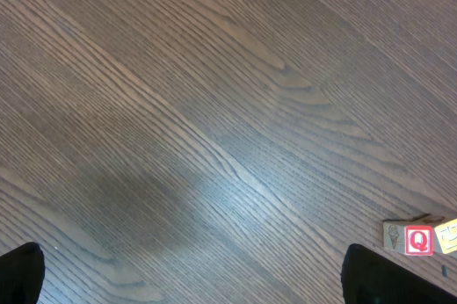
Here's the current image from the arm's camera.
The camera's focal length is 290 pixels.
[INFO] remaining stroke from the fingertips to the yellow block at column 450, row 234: 159 mm
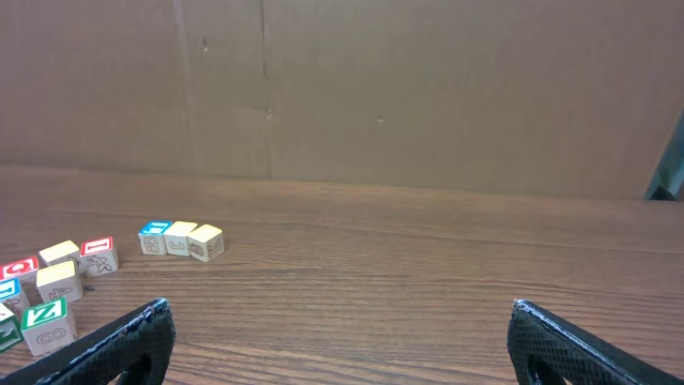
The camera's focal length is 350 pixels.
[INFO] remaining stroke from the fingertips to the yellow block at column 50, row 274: 206 mm
